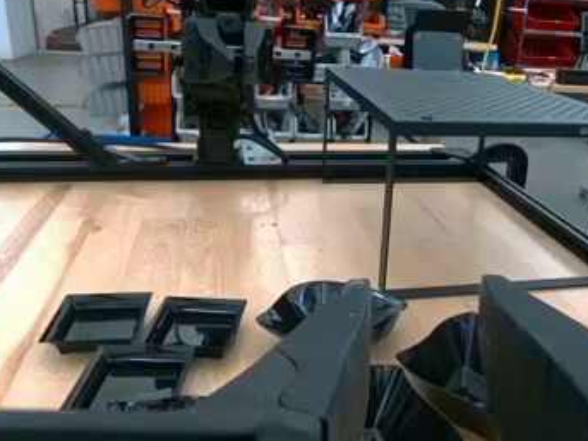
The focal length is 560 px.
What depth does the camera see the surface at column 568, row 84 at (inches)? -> 98.8
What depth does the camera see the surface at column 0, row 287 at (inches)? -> 18.9
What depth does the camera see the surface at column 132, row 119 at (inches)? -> 103.4
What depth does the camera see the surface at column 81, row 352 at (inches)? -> 15.7
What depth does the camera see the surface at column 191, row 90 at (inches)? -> 28.0
